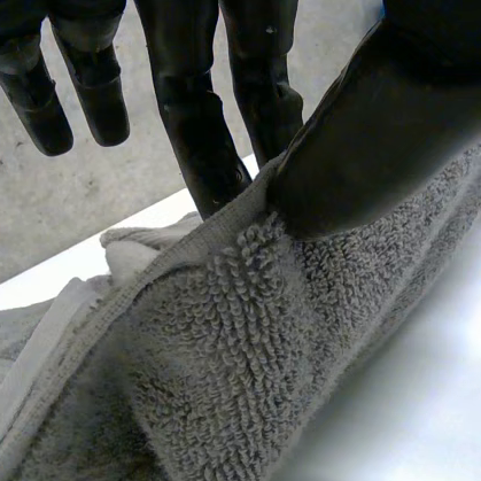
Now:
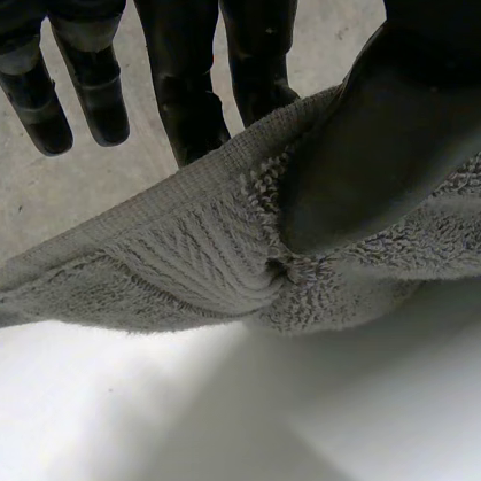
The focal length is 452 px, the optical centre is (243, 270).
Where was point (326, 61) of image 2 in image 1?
[161, 153]
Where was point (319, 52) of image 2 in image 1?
[153, 144]
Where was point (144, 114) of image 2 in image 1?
out of view
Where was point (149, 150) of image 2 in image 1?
out of view
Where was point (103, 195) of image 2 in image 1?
out of view
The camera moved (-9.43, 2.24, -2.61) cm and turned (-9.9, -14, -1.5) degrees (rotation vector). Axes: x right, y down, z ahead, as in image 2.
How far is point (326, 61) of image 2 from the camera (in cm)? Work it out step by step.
In image 1: (161, 153)
Lens distortion: small
Corrected for the turn = (161, 153) rotated by (9.9, 14, 1.5) degrees = (275, 66)
Disparity in x = 275 − 326 = -51 px
Pixels from centre = 275 − 243 = 32 px
Depth = (focal length × move right − pixels from centre × move ahead) ÷ disparity = (452 × (-9.43) − 32 × (-2.61)) ÷ (-51) = (-4262.36 − (-83.52)) ÷ (-51) = -4178.84 ÷ (-51) = 81.9 cm
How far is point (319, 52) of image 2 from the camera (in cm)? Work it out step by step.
In image 1: (153, 144)
Lens distortion: small
Corrected for the turn = (153, 144) rotated by (9.9, 14, 1.5) degrees = (267, 57)
Disparity in x = 267 − 319 = -52 px
Pixels from centre = 267 − 243 = 24 px
Depth = (focal length × move right − pixels from centre × move ahead) ÷ disparity = (452 × (-9.43) − 24 × (-2.61)) ÷ (-52) = (-4262.36 − (-62.64)) ÷ (-52) = -4199.72 ÷ (-52) = 80.8 cm
